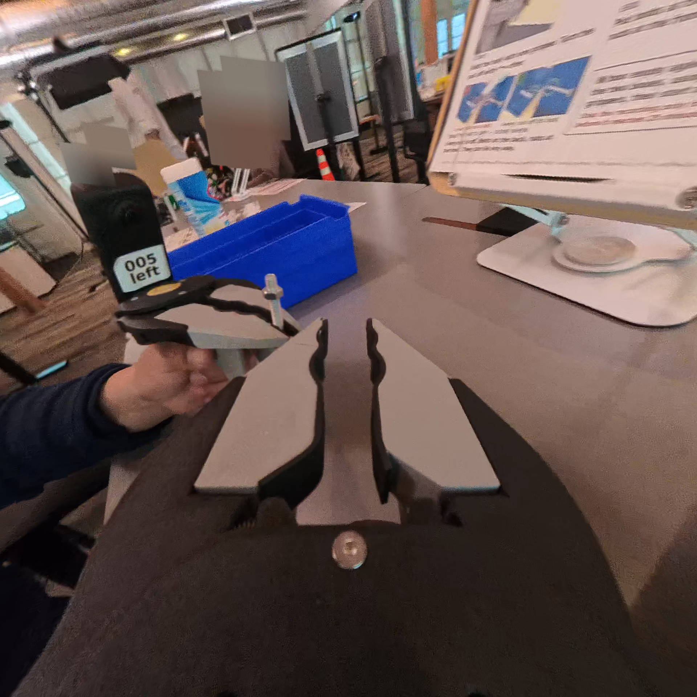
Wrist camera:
> Which one is more in the foreground, pixel (60,356) or pixel (4,623)?
a) pixel (4,623)
b) pixel (60,356)
a
> Which has the lower depth value, pixel (24,362) or pixel (107,411)?
a) pixel (24,362)
b) pixel (107,411)
b
> How much farther from the viewer is pixel (12,90) than pixel (671,379)?
a) 4.590 m
b) 13.482 m
c) 9.414 m
d) 6.573 m
a
> depth of pixel (330,612)
a) 0.020 m
b) 0.091 m
c) 0.195 m
d) 0.043 m
d
> If I drew a straight line from pixel (4,623) to pixel (24,362), how long would it be?
a) 2.403 m
b) 1.521 m
c) 0.963 m
d) 3.795 m
d
> How far does pixel (671,379) sit from pixel (330,612)?
a) 0.292 m
b) 0.581 m
a
